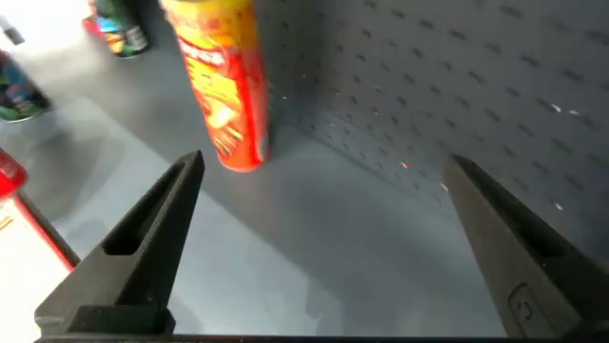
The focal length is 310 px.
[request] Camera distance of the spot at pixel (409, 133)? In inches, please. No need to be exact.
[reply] 13 in
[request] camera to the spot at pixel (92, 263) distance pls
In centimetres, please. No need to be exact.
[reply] 7 cm
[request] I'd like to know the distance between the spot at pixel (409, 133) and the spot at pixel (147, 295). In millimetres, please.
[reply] 296 mm
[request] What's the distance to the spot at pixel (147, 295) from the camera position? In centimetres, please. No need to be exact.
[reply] 8 cm
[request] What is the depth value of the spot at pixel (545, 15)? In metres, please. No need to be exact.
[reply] 0.19 m
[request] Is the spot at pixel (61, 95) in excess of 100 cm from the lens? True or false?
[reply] false
